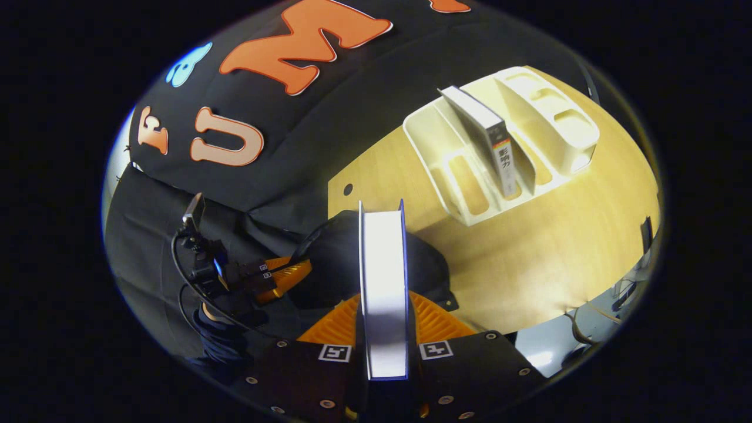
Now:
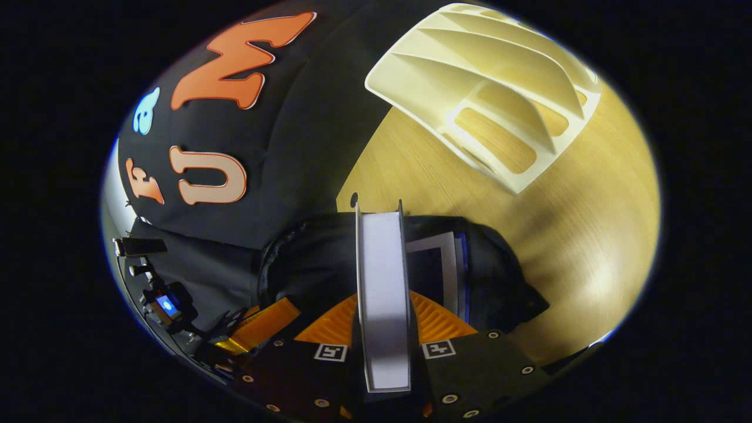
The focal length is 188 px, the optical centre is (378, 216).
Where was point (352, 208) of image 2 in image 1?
[346, 197]
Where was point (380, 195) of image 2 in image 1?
[373, 191]
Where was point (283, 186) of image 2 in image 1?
[289, 163]
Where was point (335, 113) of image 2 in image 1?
[360, 118]
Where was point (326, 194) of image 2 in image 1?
[321, 177]
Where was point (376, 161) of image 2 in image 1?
[376, 165]
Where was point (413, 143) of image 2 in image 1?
[412, 164]
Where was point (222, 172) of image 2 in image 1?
[242, 140]
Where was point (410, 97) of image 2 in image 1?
[427, 141]
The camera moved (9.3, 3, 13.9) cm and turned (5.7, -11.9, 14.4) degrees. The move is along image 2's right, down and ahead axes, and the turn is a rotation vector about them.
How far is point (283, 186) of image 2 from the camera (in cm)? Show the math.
Same point in image 1: (289, 163)
Lens distortion: too large to triangulate
Depth ~ 61.6 cm
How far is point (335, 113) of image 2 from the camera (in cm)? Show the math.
Same point in image 1: (360, 118)
Lens distortion: too large to triangulate
Depth ~ 44.6 cm
